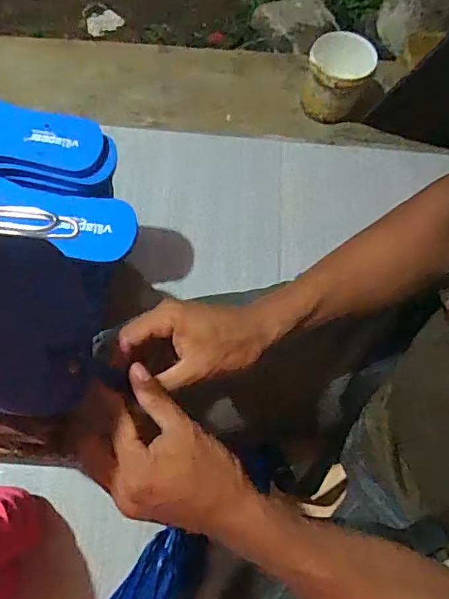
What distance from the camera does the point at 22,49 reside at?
3.467 feet

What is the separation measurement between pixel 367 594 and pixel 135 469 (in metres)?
0.161

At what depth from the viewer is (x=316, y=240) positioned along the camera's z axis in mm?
843

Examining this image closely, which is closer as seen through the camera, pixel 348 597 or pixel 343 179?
pixel 348 597

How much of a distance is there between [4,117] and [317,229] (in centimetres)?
50.5

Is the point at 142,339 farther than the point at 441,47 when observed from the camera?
No

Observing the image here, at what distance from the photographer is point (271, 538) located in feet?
0.994

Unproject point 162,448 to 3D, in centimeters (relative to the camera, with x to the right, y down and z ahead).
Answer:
(-3.8, 8.9, 29.8)

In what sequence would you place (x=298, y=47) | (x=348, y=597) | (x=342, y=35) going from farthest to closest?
(x=298, y=47) → (x=342, y=35) → (x=348, y=597)

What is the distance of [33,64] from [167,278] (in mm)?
621

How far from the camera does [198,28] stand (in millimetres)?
1389

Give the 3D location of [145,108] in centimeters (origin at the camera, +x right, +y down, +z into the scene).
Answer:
(-16.7, -39.5, 103.9)

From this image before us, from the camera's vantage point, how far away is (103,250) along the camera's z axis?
20.00 inches

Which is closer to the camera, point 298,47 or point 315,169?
point 315,169

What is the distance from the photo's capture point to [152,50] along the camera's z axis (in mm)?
1058

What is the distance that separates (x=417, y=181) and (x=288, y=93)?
1.222ft

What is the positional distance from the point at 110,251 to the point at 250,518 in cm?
30.4

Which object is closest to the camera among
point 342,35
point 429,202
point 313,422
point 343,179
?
point 429,202

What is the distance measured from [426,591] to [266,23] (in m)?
1.342

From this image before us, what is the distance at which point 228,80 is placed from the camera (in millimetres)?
1073

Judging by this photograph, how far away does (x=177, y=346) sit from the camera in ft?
1.150

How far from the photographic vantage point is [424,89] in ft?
2.569

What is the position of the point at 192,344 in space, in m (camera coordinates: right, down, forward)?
(-0.023, 0.031, 0.344)
